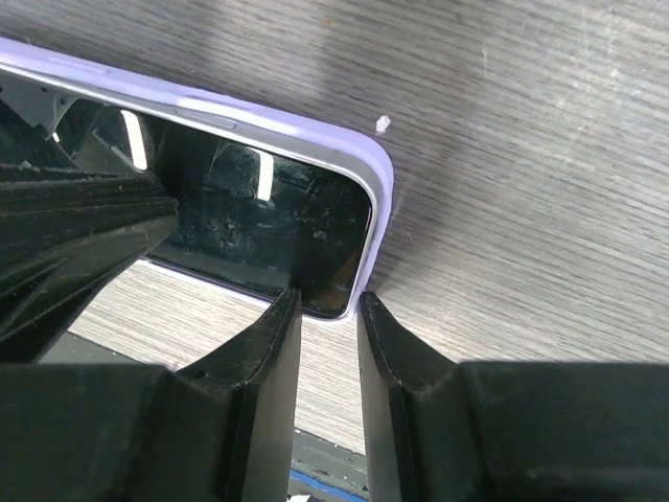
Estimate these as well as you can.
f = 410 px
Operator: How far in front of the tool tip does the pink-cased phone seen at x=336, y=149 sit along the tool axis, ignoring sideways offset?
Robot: 9mm
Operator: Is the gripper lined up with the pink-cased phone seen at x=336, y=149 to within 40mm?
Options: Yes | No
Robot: No
